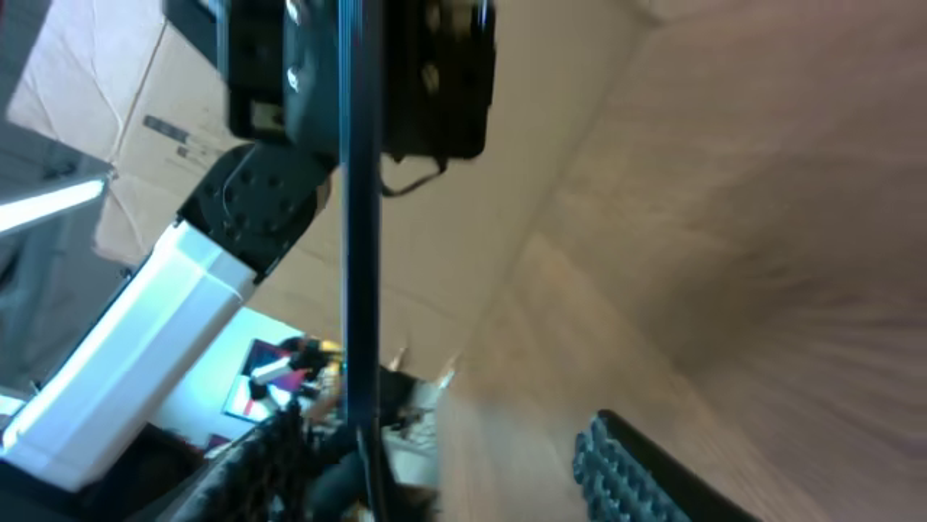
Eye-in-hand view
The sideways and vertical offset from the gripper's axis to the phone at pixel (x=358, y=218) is 2.0 centimeters to the left and 3.9 centimeters up.
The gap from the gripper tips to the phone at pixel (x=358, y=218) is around 4.8 centimeters.
